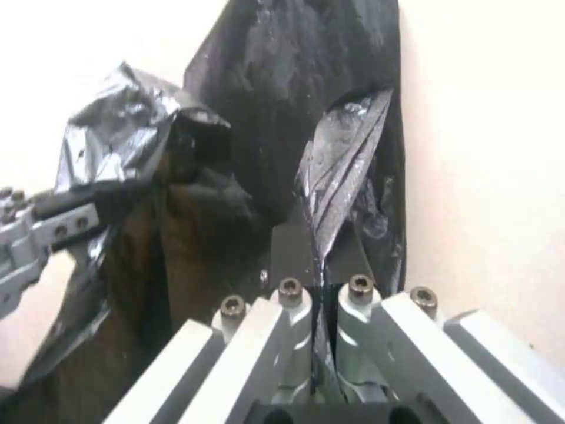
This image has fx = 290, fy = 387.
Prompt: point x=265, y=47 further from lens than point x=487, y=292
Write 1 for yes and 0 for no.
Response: 0

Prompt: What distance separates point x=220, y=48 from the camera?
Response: 31.8 centimetres

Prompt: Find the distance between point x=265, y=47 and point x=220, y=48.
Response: 5.7 centimetres

